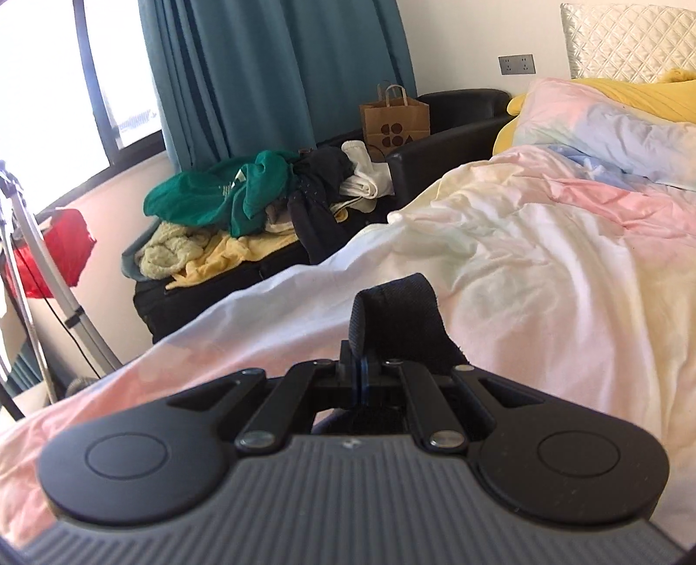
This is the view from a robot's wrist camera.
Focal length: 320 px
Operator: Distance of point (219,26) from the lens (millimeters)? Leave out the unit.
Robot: 995
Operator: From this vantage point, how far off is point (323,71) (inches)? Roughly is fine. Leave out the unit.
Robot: 52
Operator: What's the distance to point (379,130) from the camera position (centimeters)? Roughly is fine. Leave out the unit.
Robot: 131
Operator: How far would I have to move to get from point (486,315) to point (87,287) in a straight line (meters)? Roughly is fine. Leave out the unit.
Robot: 1.60
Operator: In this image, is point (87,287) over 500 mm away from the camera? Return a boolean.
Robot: true
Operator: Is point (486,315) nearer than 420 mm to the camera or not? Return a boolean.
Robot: true
